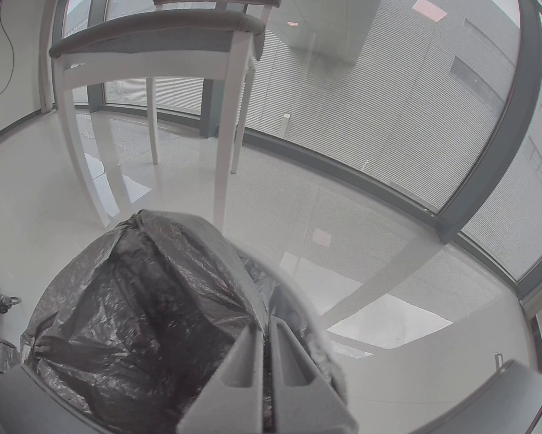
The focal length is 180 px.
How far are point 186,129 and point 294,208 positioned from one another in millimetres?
864

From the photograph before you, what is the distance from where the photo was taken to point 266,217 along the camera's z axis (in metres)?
0.555

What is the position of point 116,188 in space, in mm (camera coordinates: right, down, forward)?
(-536, -108, 487)

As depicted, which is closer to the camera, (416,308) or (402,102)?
(416,308)

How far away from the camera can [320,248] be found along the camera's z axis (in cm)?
51.2

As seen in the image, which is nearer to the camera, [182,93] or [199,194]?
[199,194]

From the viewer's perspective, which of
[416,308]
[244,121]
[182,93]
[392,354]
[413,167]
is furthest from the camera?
[182,93]

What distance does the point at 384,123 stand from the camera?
2.435 feet

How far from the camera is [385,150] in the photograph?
809 millimetres

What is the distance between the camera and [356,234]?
0.605 metres

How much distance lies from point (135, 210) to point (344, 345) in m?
0.656

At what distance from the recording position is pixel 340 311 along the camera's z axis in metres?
0.371

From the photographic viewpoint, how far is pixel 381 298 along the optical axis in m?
0.420

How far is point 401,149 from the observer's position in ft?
2.537

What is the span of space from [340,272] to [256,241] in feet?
0.819

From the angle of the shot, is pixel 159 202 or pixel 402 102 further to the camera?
pixel 402 102

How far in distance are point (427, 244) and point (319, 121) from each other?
2.704 ft

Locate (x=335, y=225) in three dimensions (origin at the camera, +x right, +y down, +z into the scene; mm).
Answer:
(229, 29, 612)

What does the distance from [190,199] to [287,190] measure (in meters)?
0.370

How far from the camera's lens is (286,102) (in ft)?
2.777

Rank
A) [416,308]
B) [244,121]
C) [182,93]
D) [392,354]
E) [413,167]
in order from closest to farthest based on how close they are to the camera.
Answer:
1. [392,354]
2. [416,308]
3. [244,121]
4. [413,167]
5. [182,93]

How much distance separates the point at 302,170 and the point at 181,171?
569 millimetres

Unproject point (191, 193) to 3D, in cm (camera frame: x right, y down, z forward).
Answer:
(-26.3, -8.0, 55.4)
